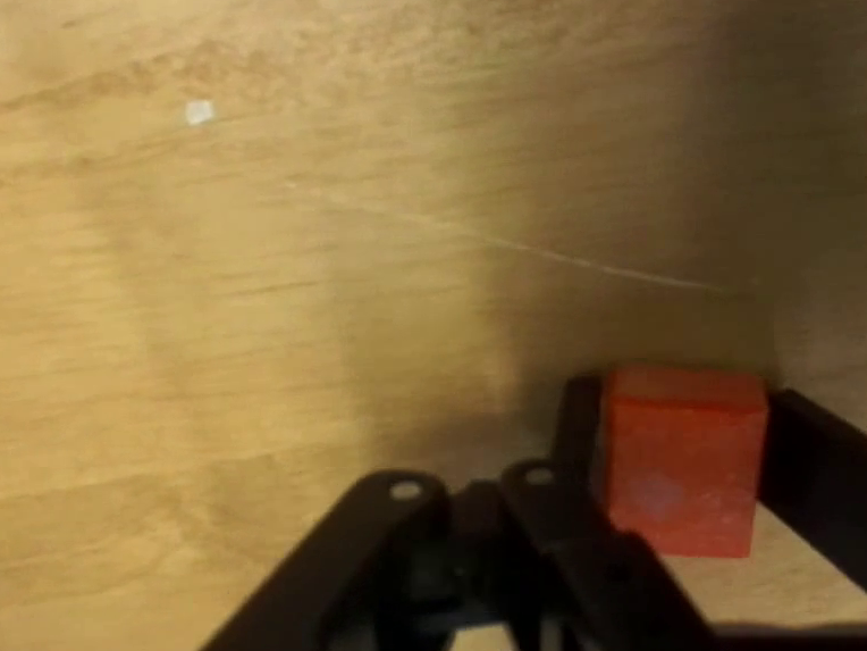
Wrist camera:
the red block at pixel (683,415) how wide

I'd say 0.027 metres.

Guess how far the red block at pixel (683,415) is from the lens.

It's roughly 0.145 metres from the lens.

